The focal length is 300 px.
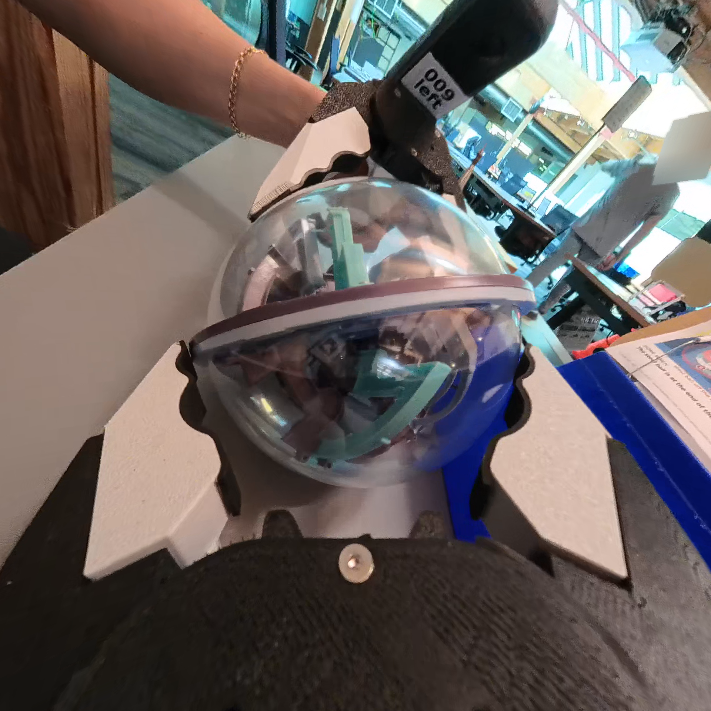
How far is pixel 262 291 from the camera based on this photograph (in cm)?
11.5

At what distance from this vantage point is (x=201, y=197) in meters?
0.329

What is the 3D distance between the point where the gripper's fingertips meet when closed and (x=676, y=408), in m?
0.345

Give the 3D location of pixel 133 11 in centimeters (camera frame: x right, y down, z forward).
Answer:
(-17.4, -26.8, 23.3)

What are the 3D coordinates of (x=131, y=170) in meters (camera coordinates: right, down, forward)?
(-1.158, -0.957, 1.543)

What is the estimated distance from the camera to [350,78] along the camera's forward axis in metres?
4.232

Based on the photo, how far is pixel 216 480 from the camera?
0.066 metres

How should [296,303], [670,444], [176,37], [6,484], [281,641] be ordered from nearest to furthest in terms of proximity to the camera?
[281,641] → [296,303] → [6,484] → [176,37] → [670,444]

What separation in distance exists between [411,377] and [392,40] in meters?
6.883

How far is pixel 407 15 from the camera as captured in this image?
4608mm

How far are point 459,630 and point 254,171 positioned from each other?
0.533 metres

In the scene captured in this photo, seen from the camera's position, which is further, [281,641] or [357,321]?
[357,321]

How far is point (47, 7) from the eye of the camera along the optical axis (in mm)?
237

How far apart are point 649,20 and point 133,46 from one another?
643.2cm

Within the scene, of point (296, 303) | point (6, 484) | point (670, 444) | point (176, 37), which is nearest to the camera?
point (296, 303)

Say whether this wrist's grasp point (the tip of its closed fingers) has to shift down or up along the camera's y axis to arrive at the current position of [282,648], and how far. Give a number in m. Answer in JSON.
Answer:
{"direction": "down", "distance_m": 0.055}

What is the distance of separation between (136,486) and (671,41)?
6069mm

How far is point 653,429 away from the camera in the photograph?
28.4 cm

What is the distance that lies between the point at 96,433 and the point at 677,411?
458 millimetres

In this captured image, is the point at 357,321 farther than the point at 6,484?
No

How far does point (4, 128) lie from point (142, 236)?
0.693 metres

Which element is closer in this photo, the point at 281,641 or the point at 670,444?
the point at 281,641

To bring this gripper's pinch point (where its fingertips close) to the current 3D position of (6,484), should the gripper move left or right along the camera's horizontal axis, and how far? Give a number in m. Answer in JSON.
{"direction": "left", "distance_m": 0.142}

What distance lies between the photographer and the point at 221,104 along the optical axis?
0.851 feet

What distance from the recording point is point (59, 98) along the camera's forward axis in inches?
21.91

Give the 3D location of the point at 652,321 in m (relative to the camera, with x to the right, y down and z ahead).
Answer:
(1.554, -0.179, 1.561)

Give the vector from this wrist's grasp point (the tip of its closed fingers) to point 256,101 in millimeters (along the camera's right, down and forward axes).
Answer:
(-84, -199, 98)
